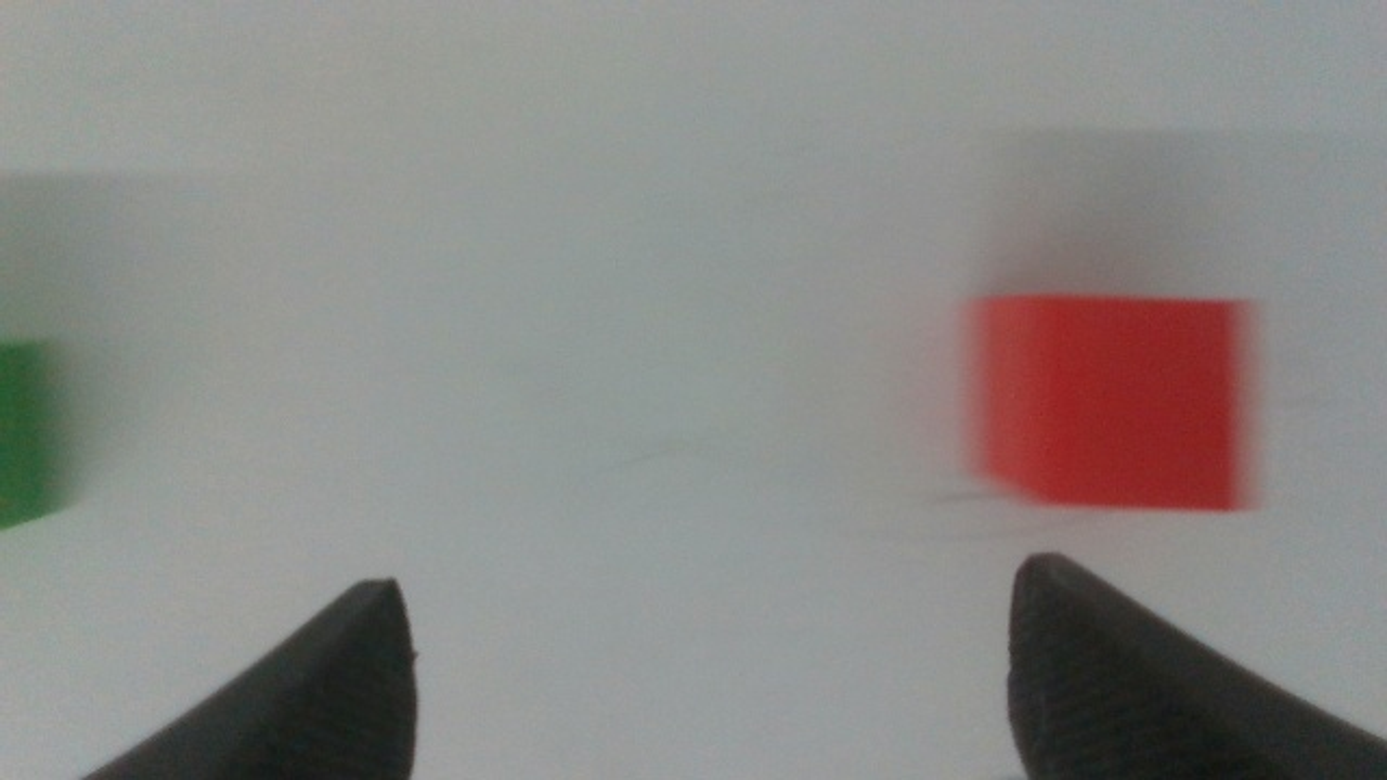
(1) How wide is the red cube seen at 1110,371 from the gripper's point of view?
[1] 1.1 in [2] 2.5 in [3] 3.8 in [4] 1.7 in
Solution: [4]
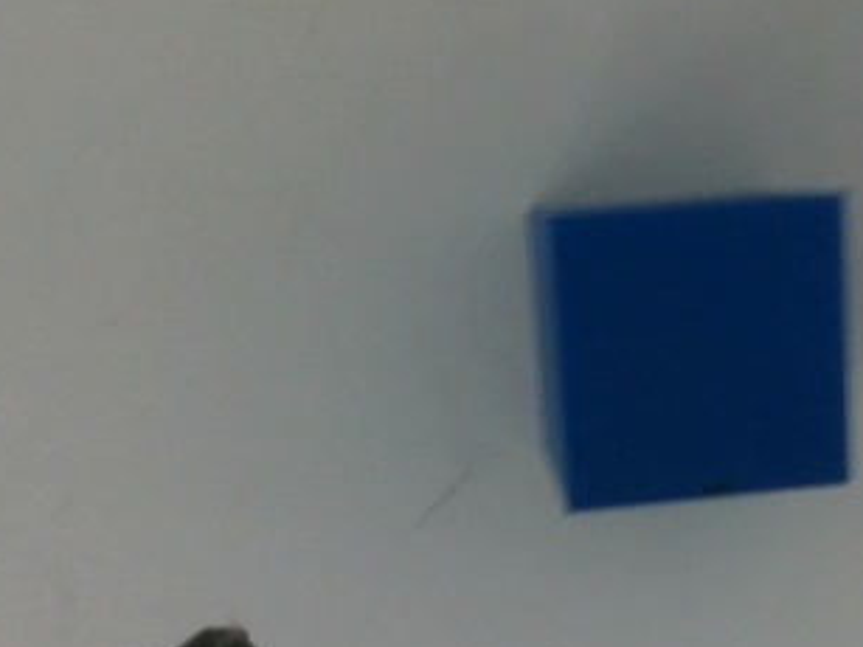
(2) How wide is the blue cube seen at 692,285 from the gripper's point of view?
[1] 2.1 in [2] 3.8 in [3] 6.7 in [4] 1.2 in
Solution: [1]
